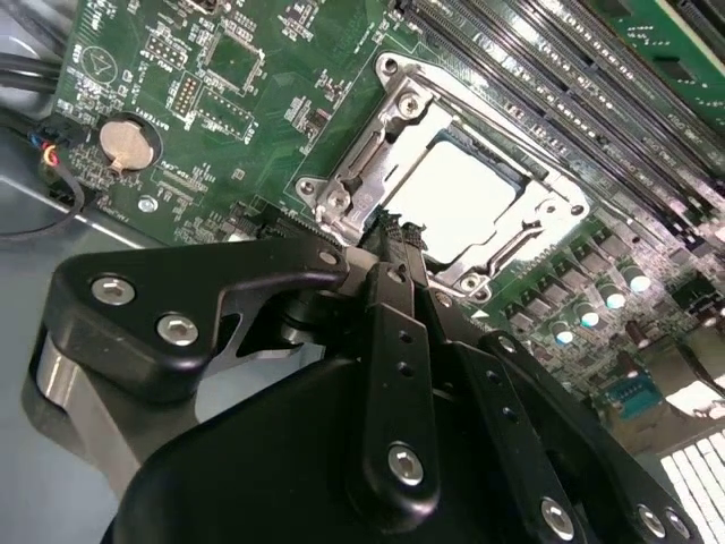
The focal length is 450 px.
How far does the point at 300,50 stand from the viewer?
5.96 inches

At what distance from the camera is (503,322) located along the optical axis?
219mm

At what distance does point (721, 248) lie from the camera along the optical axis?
18.7 cm

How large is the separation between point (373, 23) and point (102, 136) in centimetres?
10.8

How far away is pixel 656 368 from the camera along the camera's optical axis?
21.4cm

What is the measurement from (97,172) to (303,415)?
6.36 inches

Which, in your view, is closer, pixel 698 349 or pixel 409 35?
pixel 409 35

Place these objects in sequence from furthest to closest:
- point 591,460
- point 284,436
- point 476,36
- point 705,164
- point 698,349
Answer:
point 698,349
point 705,164
point 476,36
point 591,460
point 284,436

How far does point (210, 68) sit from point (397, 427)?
0.142m

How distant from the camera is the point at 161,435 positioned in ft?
0.215

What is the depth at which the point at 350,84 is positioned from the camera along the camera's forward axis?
157 mm

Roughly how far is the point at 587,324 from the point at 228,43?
0.188 meters

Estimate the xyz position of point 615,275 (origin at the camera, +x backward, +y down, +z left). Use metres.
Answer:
(-0.199, 0.003, -0.114)

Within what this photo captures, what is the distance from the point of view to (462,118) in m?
0.158

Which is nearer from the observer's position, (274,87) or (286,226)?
(274,87)

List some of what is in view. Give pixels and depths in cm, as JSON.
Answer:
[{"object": "thin locking lever", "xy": [500, 127], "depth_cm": 16.1}, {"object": "silvery cpu cover", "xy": [399, 111], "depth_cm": 15.6}]

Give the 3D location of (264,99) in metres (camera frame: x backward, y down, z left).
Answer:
(-0.162, -0.062, 0.035)

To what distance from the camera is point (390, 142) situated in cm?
16.3
